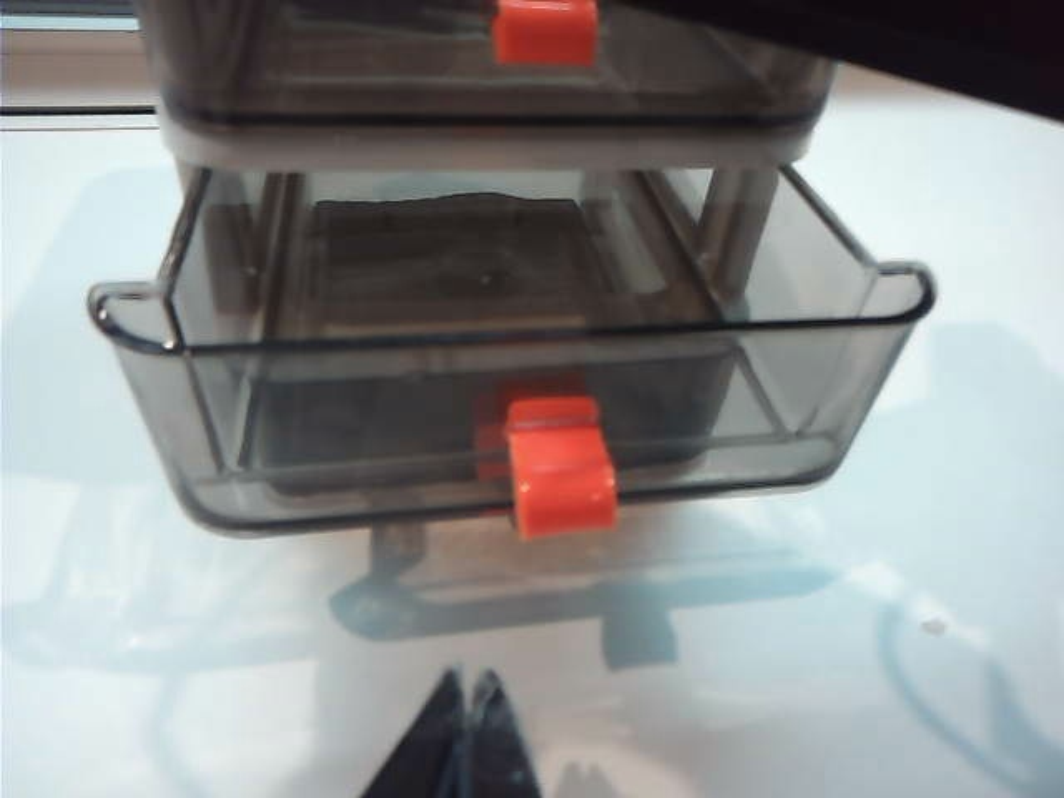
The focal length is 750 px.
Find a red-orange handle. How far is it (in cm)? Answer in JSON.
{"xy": [557, 474], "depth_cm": 11.8}
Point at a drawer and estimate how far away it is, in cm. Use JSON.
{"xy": [499, 150], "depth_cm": 14.2}
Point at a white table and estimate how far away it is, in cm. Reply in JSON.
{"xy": [965, 499], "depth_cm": 23.9}
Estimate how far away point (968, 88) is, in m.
0.092
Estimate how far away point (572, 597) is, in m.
0.199
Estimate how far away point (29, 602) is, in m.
0.185
